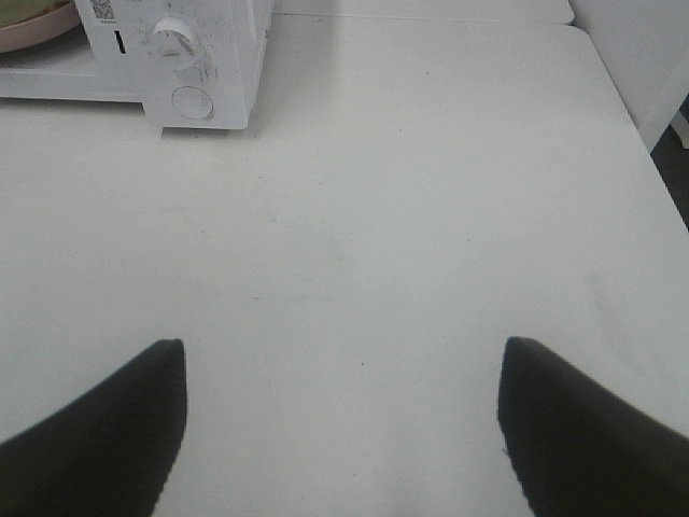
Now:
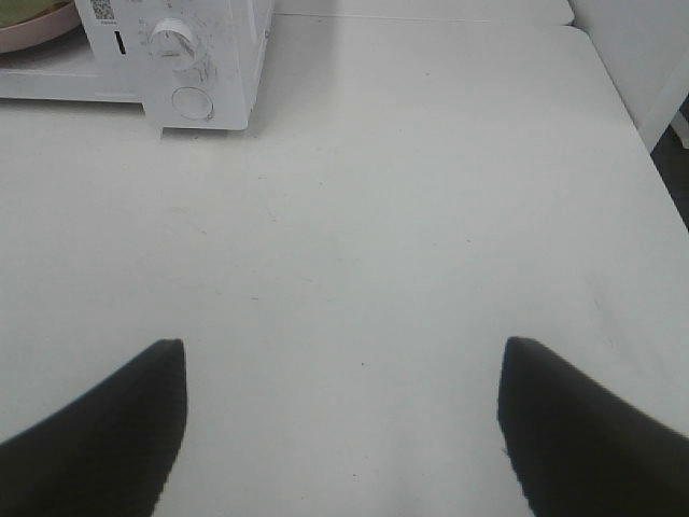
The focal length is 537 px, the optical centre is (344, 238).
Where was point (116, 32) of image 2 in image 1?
[116, 32]
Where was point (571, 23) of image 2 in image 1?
[571, 22]
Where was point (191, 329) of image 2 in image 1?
[192, 329]
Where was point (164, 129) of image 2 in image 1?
[164, 129]
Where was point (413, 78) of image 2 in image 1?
[414, 77]
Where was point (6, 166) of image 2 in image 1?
[6, 166]
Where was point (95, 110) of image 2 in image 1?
[95, 109]
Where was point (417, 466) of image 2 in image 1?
[417, 467]
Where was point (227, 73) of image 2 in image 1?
[227, 73]
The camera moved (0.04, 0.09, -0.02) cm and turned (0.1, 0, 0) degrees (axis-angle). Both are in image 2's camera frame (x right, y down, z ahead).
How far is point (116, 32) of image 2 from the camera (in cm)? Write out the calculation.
Same point in image 1: (116, 32)
Lens distortion: small
Without the rotation = (116, 32) rotated by (-0.1, 0, 0) degrees = (116, 33)
Parallax in y = 33 - 32 = 1 px, too small to triangulate
Depth ≈ 43.9 cm
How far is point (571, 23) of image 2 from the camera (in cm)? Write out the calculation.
Same point in image 1: (571, 22)
Lens distortion: small
Without the rotation = (571, 22) rotated by (-0.1, 0, 0) degrees = (571, 23)
Parallax in x = 571 - 571 = 0 px, too small to triangulate
Depth ≈ 70.5 cm
